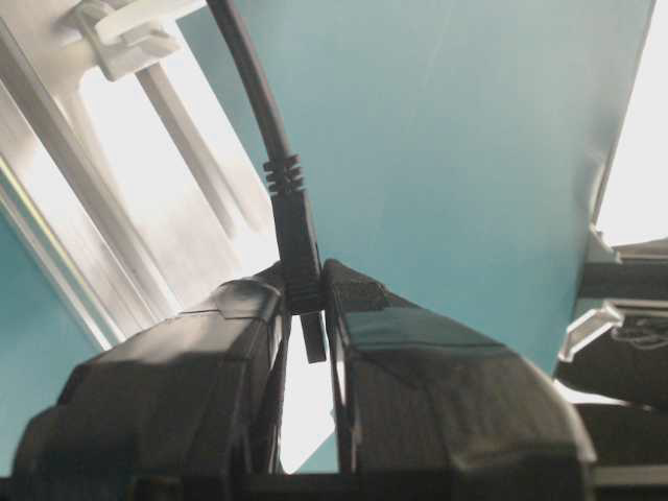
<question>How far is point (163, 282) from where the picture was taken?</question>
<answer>175 millimeters</answer>
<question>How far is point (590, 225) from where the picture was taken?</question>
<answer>353 millimeters</answer>
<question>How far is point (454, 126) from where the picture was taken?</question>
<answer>289 millimeters</answer>
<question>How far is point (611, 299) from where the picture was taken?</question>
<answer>321 millimeters</answer>
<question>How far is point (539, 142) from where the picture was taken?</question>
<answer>327 millimeters</answer>
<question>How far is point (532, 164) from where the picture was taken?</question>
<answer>323 millimeters</answer>
